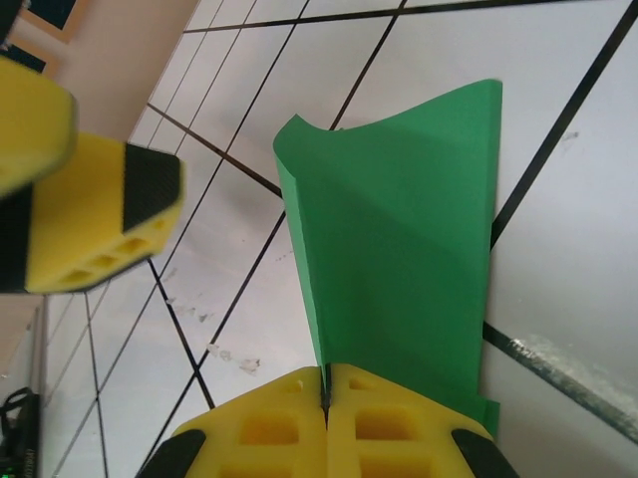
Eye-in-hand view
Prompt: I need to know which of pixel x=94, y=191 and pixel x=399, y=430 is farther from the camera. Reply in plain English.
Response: Pixel x=94, y=191, it's more distant.

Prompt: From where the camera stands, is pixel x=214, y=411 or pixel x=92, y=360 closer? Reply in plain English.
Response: Pixel x=214, y=411 is the nearer one.

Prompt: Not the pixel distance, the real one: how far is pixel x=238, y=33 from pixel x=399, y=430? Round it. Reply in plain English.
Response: Somewhere around 14 inches.

